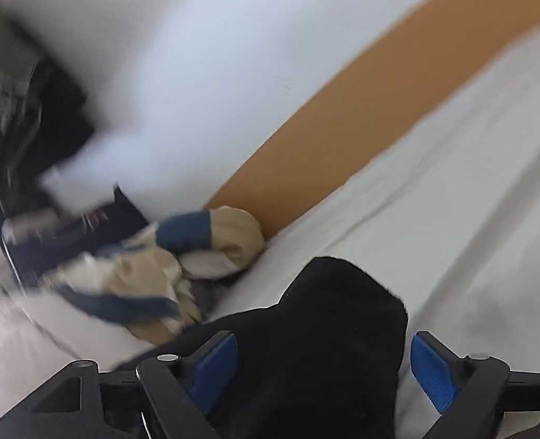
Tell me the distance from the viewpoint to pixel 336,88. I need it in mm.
960 mm
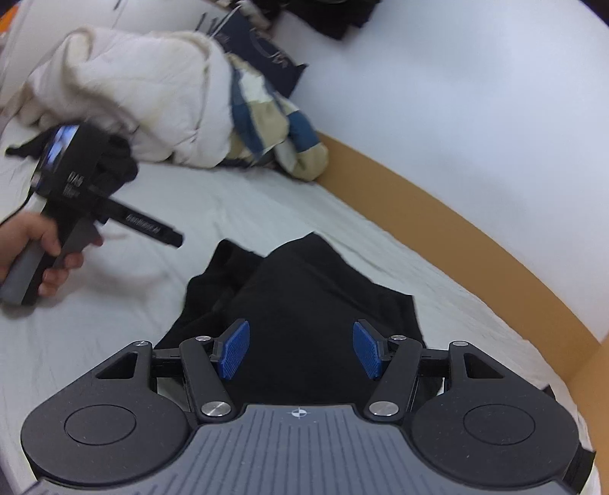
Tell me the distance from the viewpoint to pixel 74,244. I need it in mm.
183 mm
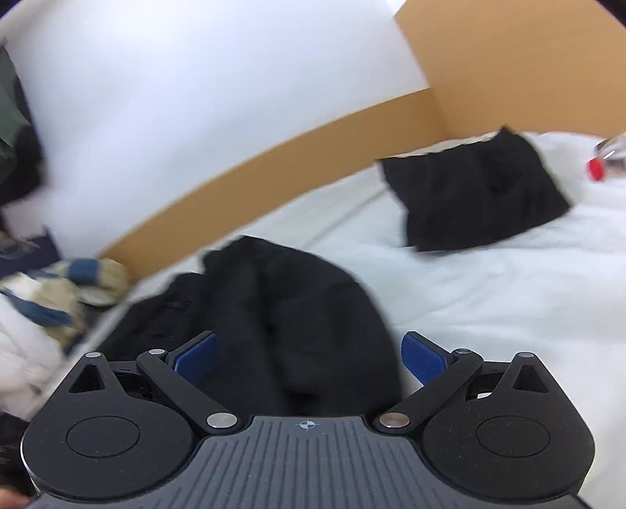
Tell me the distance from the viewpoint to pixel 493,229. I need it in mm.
259 mm
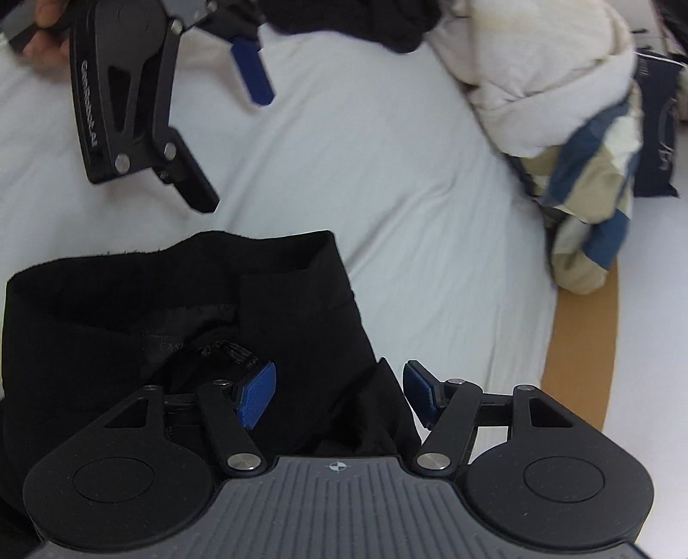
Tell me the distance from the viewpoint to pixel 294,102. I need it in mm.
227 mm
